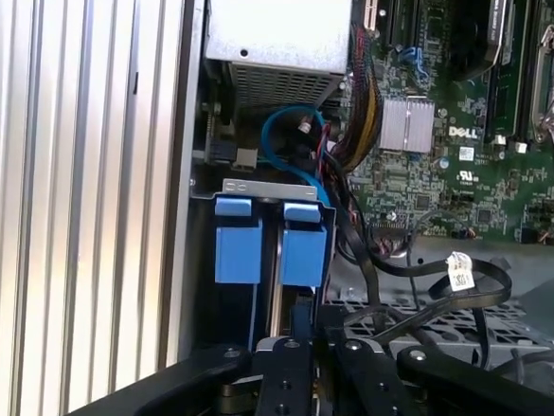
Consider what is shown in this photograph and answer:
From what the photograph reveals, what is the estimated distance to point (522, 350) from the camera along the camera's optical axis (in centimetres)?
24.3

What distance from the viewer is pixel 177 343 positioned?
0.166 metres

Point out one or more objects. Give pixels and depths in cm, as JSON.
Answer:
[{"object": "disk", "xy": [302, 256], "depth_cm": 17.7}]

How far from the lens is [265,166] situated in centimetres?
23.8

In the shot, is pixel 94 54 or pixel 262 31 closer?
pixel 262 31

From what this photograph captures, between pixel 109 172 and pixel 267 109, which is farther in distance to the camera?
pixel 109 172

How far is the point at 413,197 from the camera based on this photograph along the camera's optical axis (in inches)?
12.50

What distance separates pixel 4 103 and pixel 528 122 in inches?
17.56

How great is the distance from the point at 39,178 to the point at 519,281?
17.13 inches

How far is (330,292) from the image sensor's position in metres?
0.330

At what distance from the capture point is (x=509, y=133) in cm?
29.1

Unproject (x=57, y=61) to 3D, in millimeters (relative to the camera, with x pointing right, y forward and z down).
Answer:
(-184, 312, -123)

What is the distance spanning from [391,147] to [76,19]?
284 millimetres

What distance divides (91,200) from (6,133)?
8.7 cm

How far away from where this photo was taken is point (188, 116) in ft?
0.518

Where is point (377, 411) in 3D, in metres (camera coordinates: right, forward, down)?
(0.021, 0.078, 0.043)

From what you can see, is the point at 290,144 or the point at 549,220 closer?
the point at 290,144

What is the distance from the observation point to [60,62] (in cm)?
31.2
